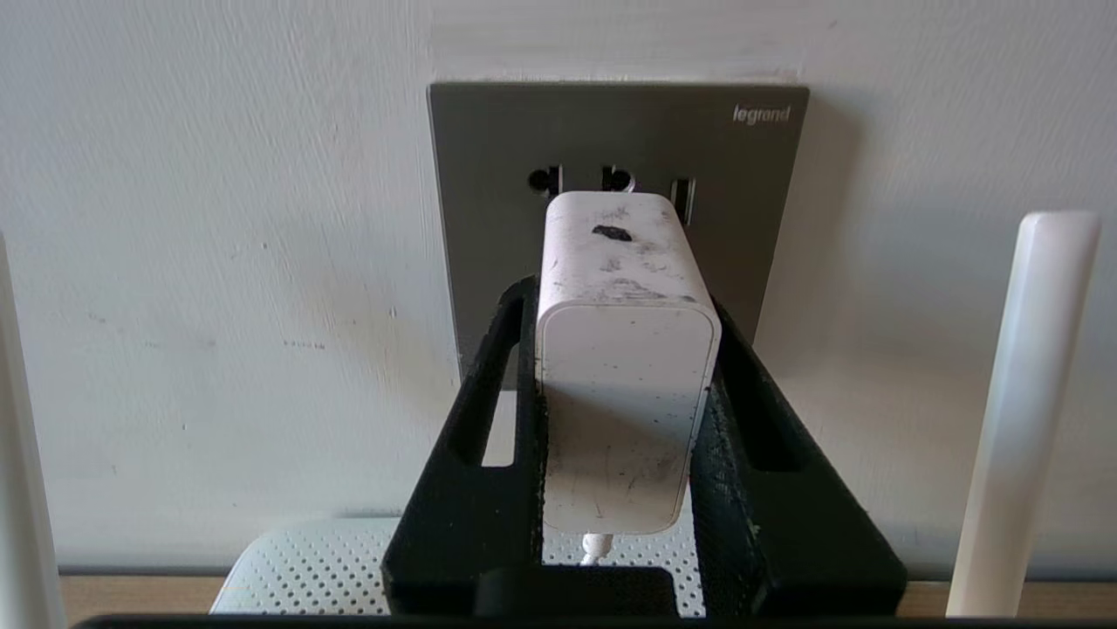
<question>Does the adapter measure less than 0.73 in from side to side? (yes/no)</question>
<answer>No</answer>
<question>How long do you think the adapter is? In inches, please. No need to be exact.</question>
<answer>3 in</answer>
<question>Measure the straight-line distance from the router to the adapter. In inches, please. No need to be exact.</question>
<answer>7 in</answer>
